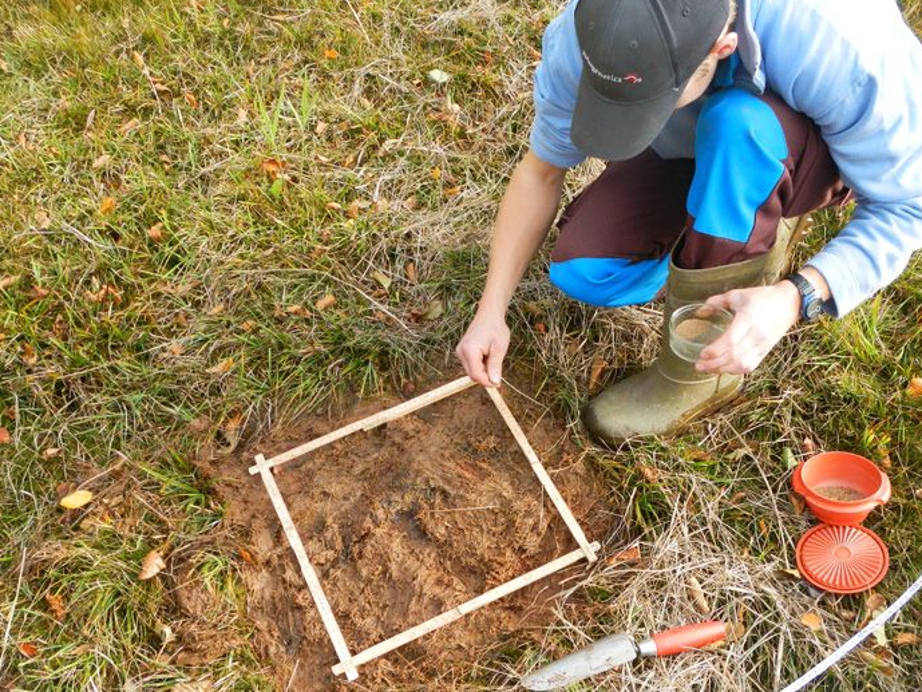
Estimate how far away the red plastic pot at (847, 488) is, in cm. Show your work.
Edges: (792, 488), (891, 488)
Real size ≈ 29.1 cm
Size in the image = 891 - 792 = 99 px
Focal length ≈ 770 px
Depth = focal length × real size / size in the image = 770 × 29.1 / 99 = 226.3 cm
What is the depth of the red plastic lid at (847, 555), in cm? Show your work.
Edges: (795, 559), (889, 559)
Real size ≈ 26.1 cm
Size in the image = 889 - 795 = 94 px
Depth = focal length × real size / size in the image = 770 × 26.1 / 94 = 213.8 cm
